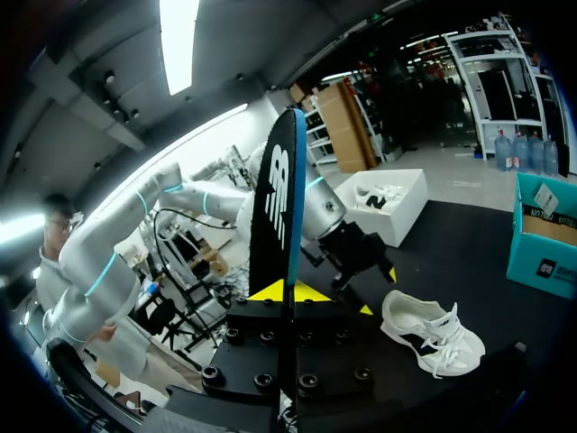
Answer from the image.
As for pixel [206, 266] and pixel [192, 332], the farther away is pixel [206, 266].
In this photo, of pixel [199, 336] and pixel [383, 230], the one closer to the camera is pixel [383, 230].
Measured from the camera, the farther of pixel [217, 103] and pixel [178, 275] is pixel [217, 103].
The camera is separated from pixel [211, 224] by 3.58m.
